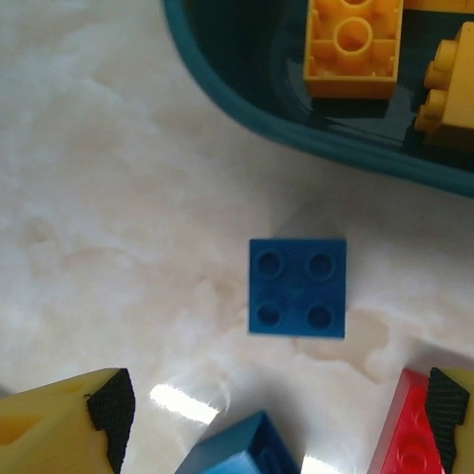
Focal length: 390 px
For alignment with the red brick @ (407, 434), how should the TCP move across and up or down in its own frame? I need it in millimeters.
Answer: right: 46mm, down: 50mm
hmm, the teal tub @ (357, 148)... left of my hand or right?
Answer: right
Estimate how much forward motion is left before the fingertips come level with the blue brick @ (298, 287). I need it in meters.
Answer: 0.036m
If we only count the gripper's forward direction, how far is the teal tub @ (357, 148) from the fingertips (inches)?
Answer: 0.9in
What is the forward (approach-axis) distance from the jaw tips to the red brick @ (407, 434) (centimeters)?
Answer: 2.5cm
